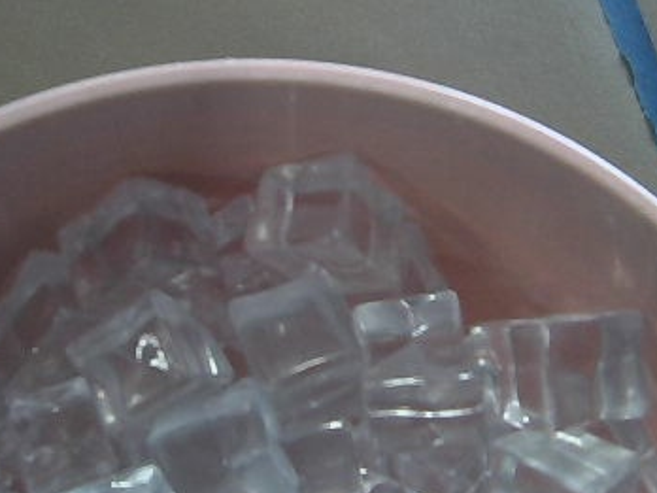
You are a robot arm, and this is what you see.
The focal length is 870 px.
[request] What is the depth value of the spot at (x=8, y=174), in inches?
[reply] About 5.5 in.
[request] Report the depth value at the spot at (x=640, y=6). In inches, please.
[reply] About 9.9 in from the camera.
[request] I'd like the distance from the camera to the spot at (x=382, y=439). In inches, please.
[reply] 6.9 in, roughly.
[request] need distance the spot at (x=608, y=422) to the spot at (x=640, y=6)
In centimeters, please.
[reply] approx 12.9 cm
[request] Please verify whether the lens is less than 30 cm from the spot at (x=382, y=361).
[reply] yep
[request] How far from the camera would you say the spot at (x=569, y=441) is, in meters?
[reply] The spot at (x=569, y=441) sits about 0.174 m away.
